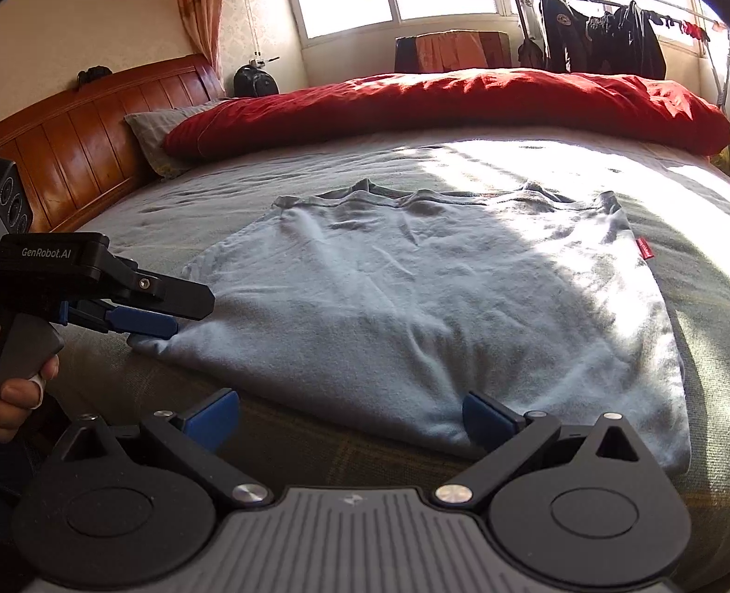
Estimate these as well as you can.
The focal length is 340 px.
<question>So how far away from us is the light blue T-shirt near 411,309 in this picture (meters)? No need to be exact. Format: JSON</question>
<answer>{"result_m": 0.19}</answer>
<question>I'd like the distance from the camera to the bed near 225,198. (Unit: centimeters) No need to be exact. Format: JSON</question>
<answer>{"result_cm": 54}</answer>
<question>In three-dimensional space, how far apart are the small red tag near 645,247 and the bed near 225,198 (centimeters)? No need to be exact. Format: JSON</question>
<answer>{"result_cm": 57}</answer>
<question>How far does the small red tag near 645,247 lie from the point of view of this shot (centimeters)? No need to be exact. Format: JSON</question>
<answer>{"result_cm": 19}</answer>
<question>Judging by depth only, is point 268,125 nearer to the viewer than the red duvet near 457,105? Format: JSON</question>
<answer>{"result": false}</answer>
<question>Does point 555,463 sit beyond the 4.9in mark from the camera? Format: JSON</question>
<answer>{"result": false}</answer>
